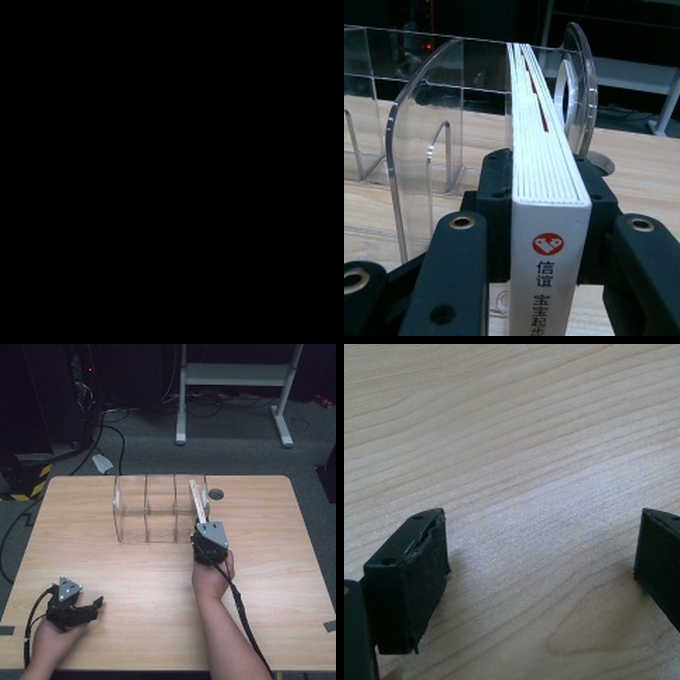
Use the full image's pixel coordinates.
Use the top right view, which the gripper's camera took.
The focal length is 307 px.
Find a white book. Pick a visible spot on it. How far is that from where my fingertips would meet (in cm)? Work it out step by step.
Where the fingertips would meet: pixel (532, 189), depth ≈ 11.2 cm
White book: pixel (542, 167), depth ≈ 8.3 cm
Ahead = object depth - fingertip depth = 8.3 - 11.2 = -2.9 cm
Right of the fingertips ≈ 0.0 cm
Down from the fingertips ≈ -0.8 cm
Distance = √(ahead² + right² + down²) = √((-2.9)² + 0.0² + (-0.8)²) = 3.0 cm
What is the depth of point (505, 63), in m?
0.24
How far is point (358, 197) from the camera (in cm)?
26.1
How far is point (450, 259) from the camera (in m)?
0.06
